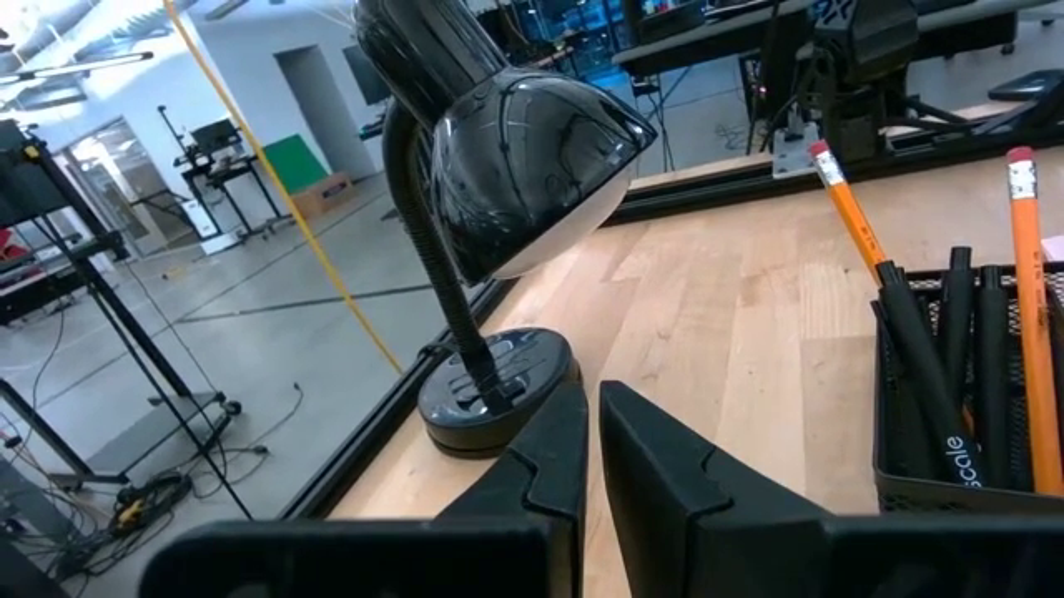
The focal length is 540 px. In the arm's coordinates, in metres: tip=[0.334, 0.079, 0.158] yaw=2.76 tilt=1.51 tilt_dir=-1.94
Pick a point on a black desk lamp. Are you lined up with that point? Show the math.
Black desk lamp: pixel (499, 175)
Going straight down, the gripper lands: below the picture
Gap right in the picture ≈ -0.023 m
Gap up in the picture ≈ 0.173 m
Picture right, in the arm's axes = (cos(yaw), sin(yaw)) = (cos(2.76), sin(2.76)) = (-0.928, 0.372)
Picture up, in the arm's axes = (-sin(yaw), cos(yaw)) = (-0.372, -0.928)
Move = gap right × picture right + gap up × picture up = -0.023 × (-0.928, 0.372) + 0.173 × (-0.372, -0.928) = (-0.043, -0.169) m
New position = tip + move = (0.334, 0.079) + (-0.043, -0.169) = (0.291, -0.090) m
Length of the move = √((-0.043)² + (-0.169)²) = 0.174 m
Lined up (within 0.02 m)? 0.174 ≥ 0.02, so no
